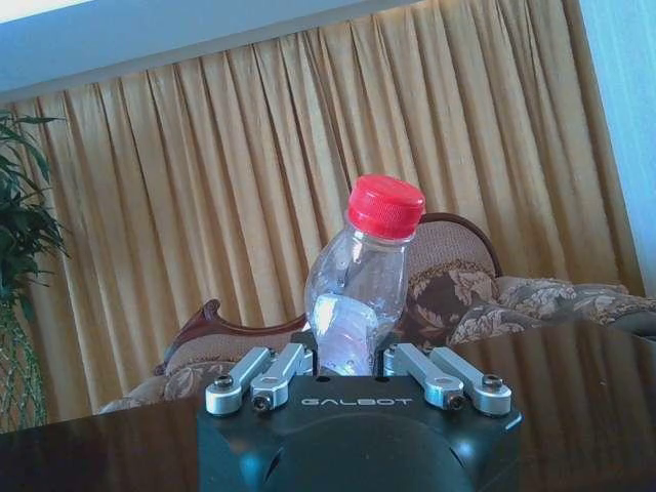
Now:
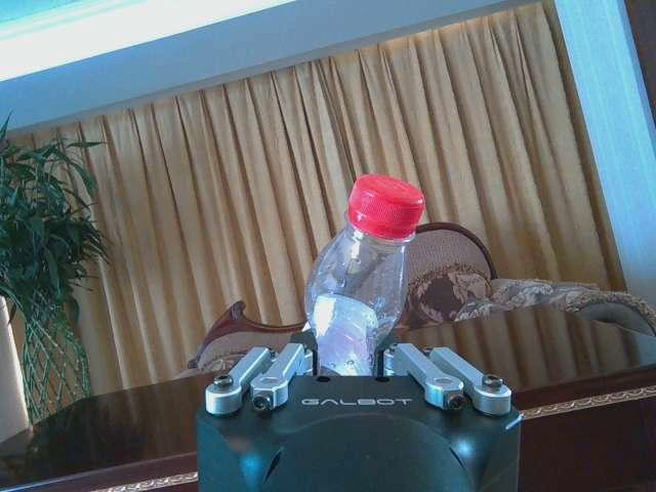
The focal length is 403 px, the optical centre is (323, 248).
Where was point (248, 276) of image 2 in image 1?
[227, 270]
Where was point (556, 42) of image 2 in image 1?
[568, 15]
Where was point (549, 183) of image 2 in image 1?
[557, 172]
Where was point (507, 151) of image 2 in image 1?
[512, 135]
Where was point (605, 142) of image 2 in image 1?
[625, 124]
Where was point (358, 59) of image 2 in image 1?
[349, 32]
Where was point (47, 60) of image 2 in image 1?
out of view
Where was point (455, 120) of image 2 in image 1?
[456, 100]
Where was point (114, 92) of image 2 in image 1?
[72, 62]
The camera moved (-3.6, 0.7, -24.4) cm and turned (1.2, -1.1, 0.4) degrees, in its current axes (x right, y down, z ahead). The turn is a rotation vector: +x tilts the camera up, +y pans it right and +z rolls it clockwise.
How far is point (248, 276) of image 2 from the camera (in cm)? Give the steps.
Same point in image 1: (227, 270)
Lens distortion: small
Corrected for the turn = (227, 270) rotated by (-1.2, 1.1, -0.4) degrees = (235, 279)
Parallax in x = 235 - 248 = -13 px
Pixels from centre = 235 - 323 = -88 px
Depth = (focal length × move right - pixels from centre × move ahead) / parallax = (403 × (-3.6) - (-88) × (-24.4)) / (-13) = (-1450.8 - 2147.2) / (-13) = -3598 / (-13) = 276.8 cm
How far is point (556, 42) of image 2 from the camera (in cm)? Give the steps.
Same point in image 1: (568, 15)
Lens distortion: small
Corrected for the turn = (568, 15) rotated by (-1.2, 1.1, -0.4) degrees = (574, 22)
Parallax in y = 22 - 42 = -20 px
Pixels from centre = 22 - 248 = -226 px
Depth = (focal length × move down - pixels from centre × move ahead) / parallax = (403 × 0.7 - (-226) × (-24.4)) / (-20) = (282.1 - 5514.4) / (-20) = -5232.3 / (-20) = 261.6 cm
